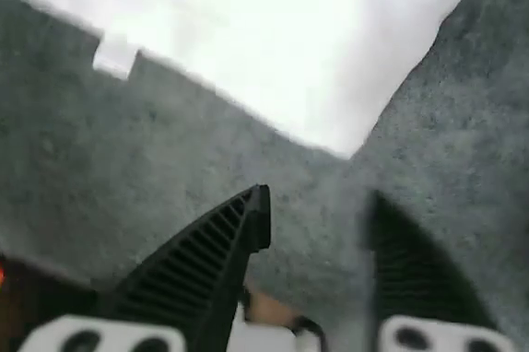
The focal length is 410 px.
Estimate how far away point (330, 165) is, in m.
0.221
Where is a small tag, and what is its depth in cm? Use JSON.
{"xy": [114, 57], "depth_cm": 19.7}
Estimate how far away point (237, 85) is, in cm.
20.3
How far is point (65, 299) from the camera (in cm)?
25.8
